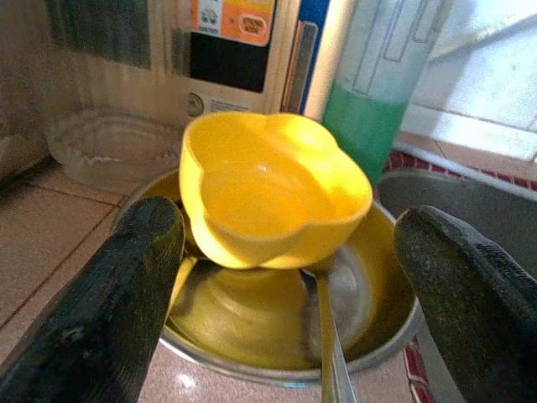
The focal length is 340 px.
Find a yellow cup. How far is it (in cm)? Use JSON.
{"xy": [274, 196], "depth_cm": 21.1}
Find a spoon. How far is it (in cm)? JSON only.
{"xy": [338, 390], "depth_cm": 11.7}
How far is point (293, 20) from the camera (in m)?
0.224
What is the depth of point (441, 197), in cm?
38.8
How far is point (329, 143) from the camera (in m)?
0.212
